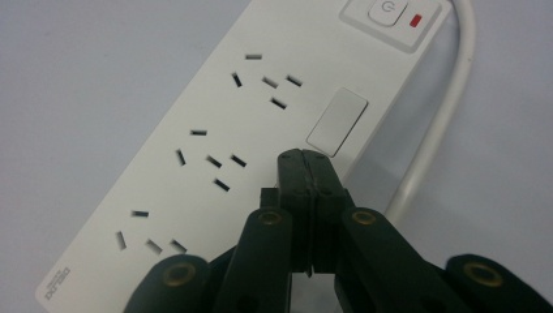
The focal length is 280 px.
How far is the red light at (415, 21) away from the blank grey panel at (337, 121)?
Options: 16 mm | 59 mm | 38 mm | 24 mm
59 mm
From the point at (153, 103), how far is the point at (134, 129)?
18 mm
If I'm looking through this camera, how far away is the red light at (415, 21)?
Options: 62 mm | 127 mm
127 mm
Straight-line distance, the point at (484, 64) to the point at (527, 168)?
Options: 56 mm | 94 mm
56 mm
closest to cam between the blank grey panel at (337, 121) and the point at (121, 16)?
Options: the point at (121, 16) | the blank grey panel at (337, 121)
the blank grey panel at (337, 121)
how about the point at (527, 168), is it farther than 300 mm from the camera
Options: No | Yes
No
